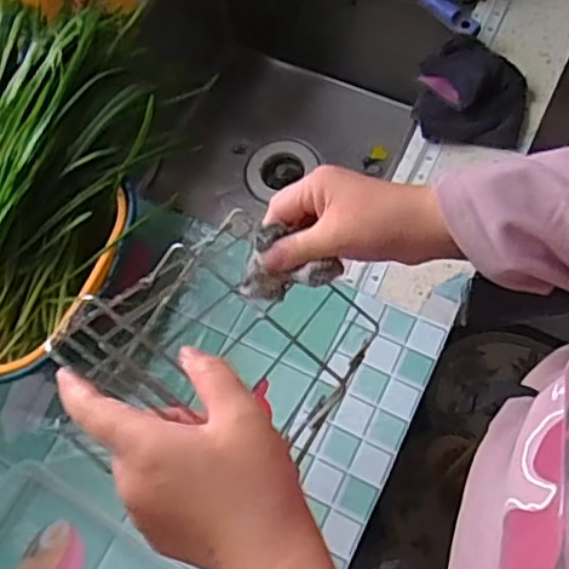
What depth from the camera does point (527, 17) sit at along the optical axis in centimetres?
81.1

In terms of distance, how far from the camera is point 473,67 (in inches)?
28.89

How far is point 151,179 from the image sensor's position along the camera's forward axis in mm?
997

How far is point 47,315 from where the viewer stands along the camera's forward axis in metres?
0.704

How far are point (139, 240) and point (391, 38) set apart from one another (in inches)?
17.63

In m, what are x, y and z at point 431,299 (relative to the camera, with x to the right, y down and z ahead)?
(0.156, 0.014, 0.715)

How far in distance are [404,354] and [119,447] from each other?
0.407 meters

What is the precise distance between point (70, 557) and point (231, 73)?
759 mm

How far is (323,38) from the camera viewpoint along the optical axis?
38.92 inches

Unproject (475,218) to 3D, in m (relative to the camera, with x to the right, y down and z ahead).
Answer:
(0.117, -0.041, 0.410)

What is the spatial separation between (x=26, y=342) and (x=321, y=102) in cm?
59.4

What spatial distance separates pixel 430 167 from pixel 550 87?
181 millimetres

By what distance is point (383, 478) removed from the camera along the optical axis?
0.661 m

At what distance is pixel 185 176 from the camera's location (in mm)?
1023

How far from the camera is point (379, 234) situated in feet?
1.426

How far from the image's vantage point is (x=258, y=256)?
0.463 metres

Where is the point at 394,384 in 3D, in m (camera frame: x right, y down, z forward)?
(0.111, 0.098, 0.691)
